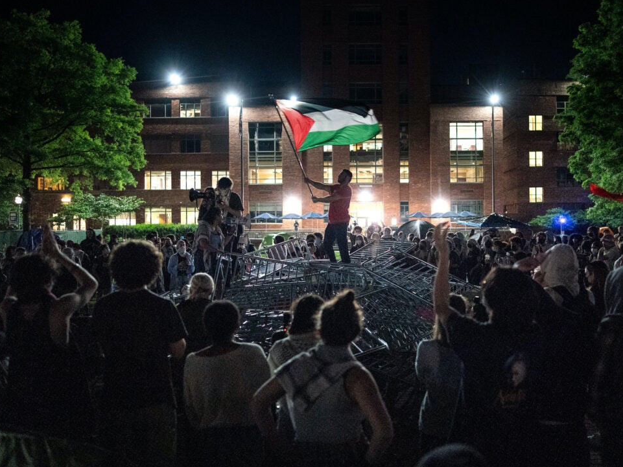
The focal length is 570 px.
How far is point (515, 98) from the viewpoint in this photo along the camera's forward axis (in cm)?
5232

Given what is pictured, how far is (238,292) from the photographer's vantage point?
6.67 m

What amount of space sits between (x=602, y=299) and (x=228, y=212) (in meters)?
5.08

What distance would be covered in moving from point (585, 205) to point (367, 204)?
1933 centimetres

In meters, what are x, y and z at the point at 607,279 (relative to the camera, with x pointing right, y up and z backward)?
(2.39, -0.37, -4.56)

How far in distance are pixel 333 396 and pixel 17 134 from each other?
26559mm

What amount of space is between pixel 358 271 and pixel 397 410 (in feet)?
4.94

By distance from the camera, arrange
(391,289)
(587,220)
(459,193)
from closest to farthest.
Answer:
(391,289), (587,220), (459,193)

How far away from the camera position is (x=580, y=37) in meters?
27.7

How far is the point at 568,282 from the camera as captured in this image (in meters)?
4.58

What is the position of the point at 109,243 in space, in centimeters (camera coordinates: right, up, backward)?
(-630, -32, -1766)

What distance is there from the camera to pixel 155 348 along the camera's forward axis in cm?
332

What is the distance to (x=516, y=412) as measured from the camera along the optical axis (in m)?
3.05

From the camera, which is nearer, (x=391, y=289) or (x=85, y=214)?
(x=391, y=289)

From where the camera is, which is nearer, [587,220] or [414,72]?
[587,220]

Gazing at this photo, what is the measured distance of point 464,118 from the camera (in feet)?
170

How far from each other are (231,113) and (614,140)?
115 ft

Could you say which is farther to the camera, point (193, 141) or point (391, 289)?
point (193, 141)

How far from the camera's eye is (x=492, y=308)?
10.2 ft

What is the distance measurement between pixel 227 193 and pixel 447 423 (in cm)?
542

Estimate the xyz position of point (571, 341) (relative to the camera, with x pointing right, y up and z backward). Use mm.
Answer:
(1698, -707, -3698)

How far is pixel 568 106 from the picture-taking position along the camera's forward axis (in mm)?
28023

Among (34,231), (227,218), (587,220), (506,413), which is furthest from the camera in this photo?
(587,220)
